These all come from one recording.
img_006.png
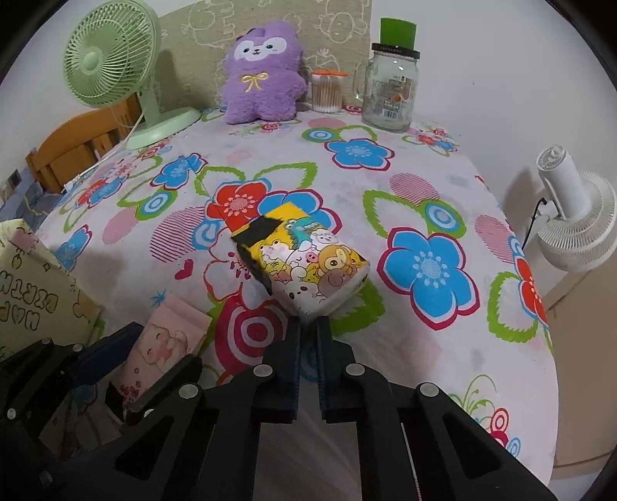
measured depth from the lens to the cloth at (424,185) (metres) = 0.217
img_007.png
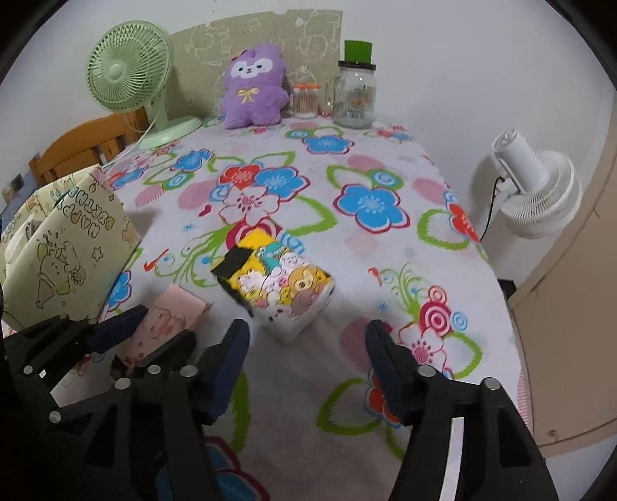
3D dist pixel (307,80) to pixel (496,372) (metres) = 0.630
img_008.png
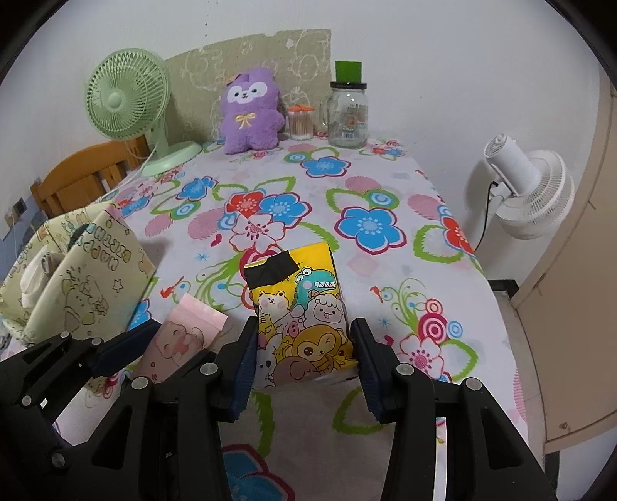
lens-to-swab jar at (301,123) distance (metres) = 0.464
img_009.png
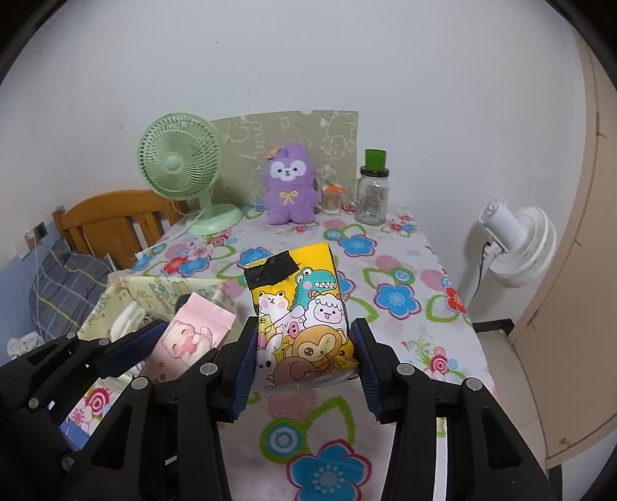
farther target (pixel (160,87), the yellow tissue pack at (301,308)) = pixel (160,87)
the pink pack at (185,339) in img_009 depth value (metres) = 0.126
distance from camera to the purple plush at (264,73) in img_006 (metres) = 0.276
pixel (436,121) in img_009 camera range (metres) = 0.523
